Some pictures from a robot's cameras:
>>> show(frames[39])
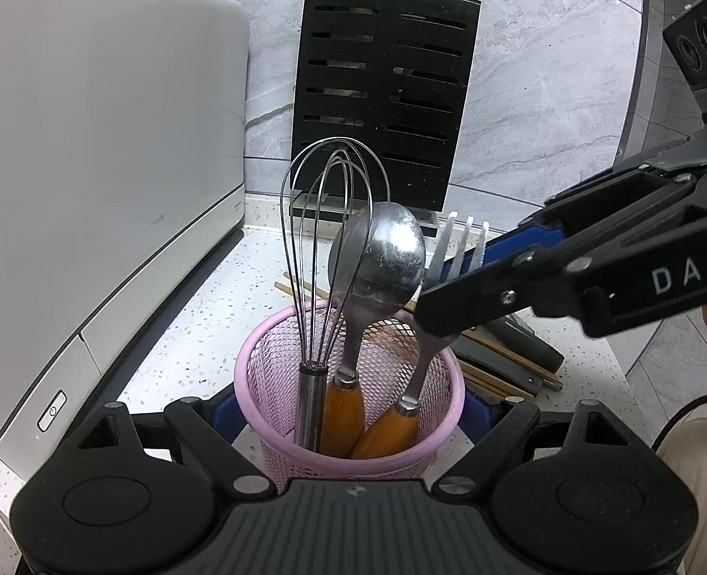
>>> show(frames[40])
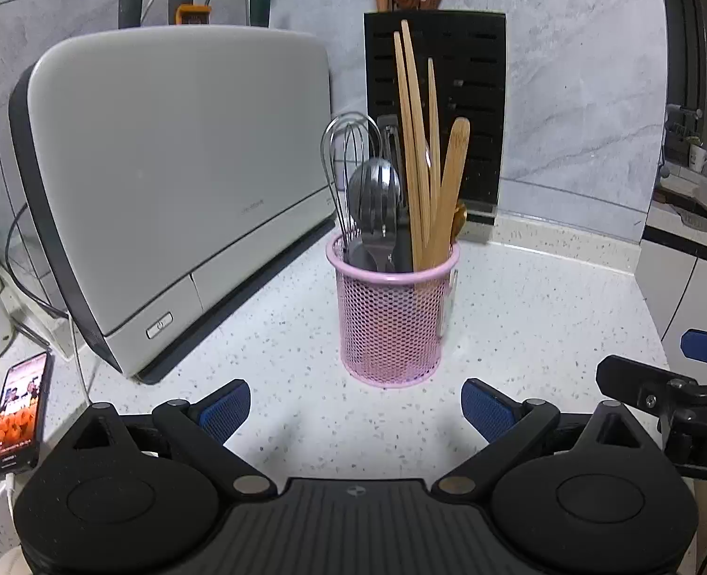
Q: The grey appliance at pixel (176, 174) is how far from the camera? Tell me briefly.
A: I'd estimate 9.3 inches.
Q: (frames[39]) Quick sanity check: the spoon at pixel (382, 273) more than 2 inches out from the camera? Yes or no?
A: yes
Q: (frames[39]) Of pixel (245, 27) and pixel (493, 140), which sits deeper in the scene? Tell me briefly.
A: Pixel (493, 140) is deeper.
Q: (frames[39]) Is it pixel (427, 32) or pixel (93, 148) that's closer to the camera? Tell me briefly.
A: Pixel (93, 148), I think.
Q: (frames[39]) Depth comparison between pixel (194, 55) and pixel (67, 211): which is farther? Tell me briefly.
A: I think pixel (194, 55).
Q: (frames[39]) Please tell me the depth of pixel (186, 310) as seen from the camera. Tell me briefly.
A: It's 12.1 inches away.
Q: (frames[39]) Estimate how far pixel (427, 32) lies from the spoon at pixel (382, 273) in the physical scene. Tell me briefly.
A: approx 10.9 inches
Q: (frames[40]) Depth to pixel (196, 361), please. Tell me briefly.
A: Approximately 12.0 inches.
